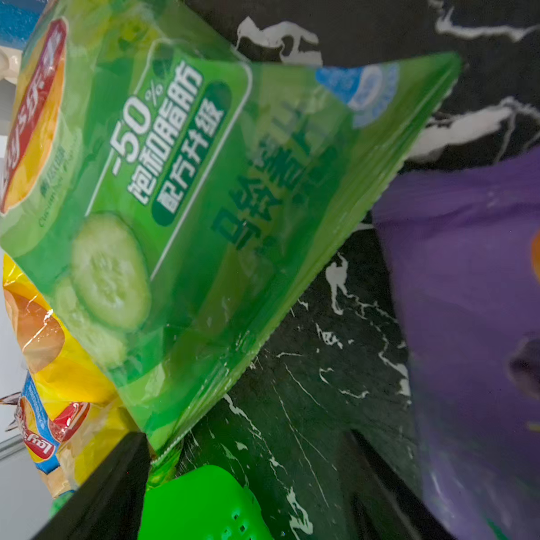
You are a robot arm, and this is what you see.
| tool-frame planar TCP move to the green basket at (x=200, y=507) | 2.5cm left, 10.1cm down |
| axial distance tip to the green basket | 3.6cm |
